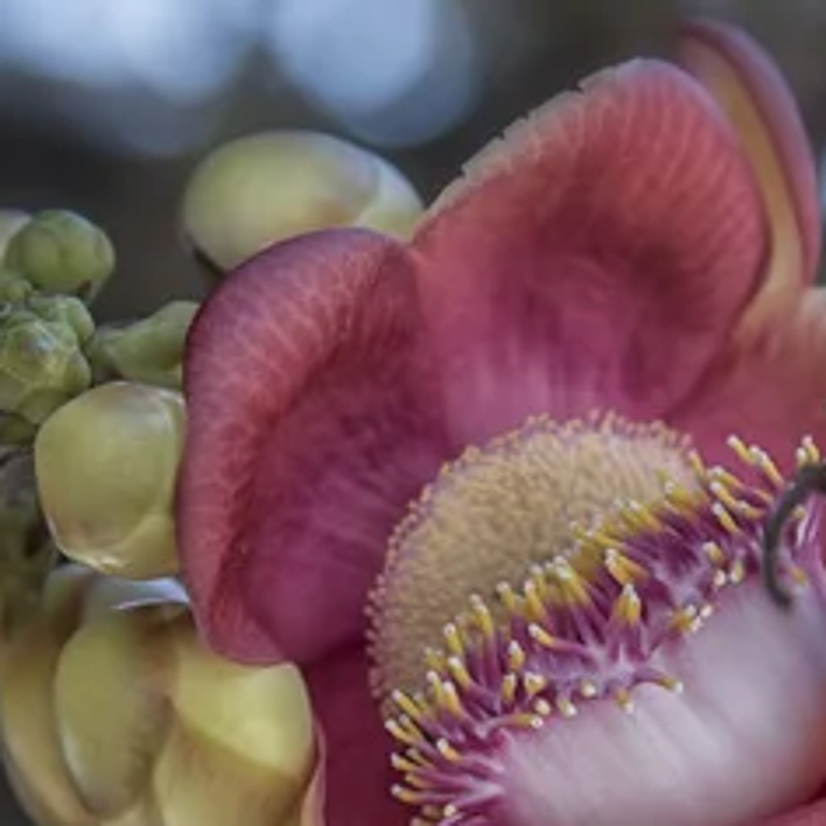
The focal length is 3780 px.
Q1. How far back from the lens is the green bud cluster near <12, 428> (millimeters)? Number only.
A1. 304

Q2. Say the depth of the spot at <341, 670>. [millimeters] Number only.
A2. 322

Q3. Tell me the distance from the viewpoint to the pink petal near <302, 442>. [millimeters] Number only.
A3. 315

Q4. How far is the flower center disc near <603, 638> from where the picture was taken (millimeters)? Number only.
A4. 302

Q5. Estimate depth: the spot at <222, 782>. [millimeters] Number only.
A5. 304

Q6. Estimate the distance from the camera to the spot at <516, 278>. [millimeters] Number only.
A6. 322

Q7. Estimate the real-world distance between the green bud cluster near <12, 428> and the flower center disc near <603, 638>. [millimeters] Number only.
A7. 51

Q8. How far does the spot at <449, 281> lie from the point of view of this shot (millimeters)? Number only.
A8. 320

